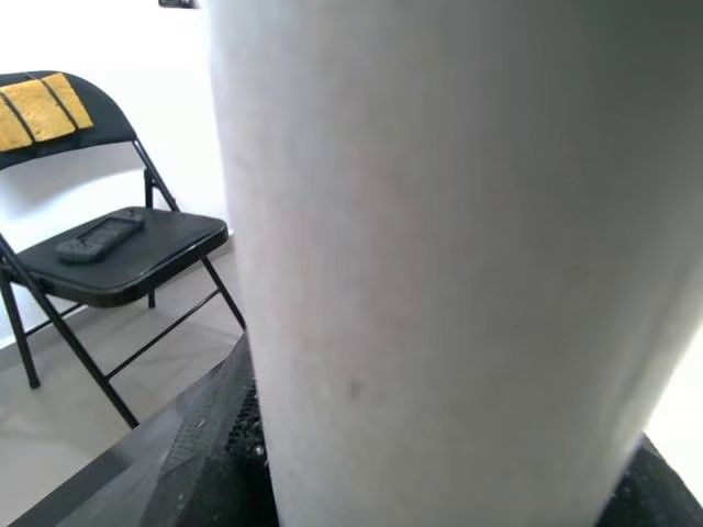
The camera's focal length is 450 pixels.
Question: Camera-to-spot at (93, 223) range?
Answer: 96.6 cm.

Question: Can you see whether the spot at (535, 188) or the spot at (121, 406) is farther from the camera?
Answer: The spot at (121, 406).

Question: Please tell me the depth of the spot at (291, 219) as seen from the camera.
Answer: 5.0 cm.

